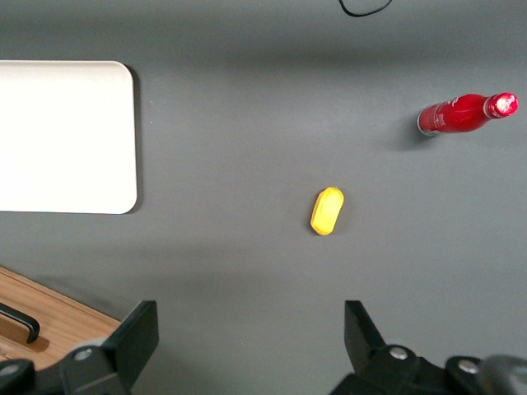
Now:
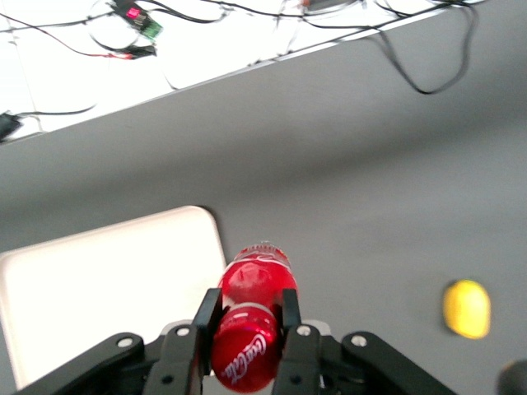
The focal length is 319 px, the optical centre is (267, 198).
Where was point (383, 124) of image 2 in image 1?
[304, 35]
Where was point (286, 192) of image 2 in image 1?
[202, 73]
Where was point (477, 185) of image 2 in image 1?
[369, 113]
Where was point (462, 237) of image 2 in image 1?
[343, 155]
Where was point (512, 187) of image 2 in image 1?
[398, 123]
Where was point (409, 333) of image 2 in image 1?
[276, 225]
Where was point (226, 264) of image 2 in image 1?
[135, 124]
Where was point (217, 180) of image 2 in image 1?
[144, 46]
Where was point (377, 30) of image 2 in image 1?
out of view
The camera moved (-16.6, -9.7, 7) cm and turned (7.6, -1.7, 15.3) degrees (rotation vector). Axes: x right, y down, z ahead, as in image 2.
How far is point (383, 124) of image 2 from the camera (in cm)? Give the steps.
Same point in image 1: (304, 35)
Lens distortion: small
With the camera's turn undone = (304, 35) rotated by (-7.6, 1.7, -15.3) degrees = (275, 80)
Shift in x = 275 − 383 = -108 px
Pixels from centre = 275 − 267 = 8 px
Depth = (focal length × move right − pixels from centre × move ahead) ÷ shift = (319 × (-16.6) − 8 × 7) ÷ (-108) = (-5295.4 − 56) ÷ (-108) = -5351.4 ÷ (-108) = 49.5 cm
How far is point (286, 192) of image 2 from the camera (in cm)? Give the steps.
Same point in image 1: (202, 73)
Lens distortion: small
With the camera's turn undone = (202, 73) rotated by (-7.6, 1.7, -15.3) degrees = (190, 139)
Shift in x = 190 − 286 = -96 px
Pixels from centre = 190 − 267 = -77 px
Depth = (focal length × move right − pixels from centre × move ahead) ÷ shift = (319 × (-16.6) − (-77) × 7) ÷ (-96) = (-5295.4 − (-539)) ÷ (-96) = -4756.4 ÷ (-96) = 49.5 cm
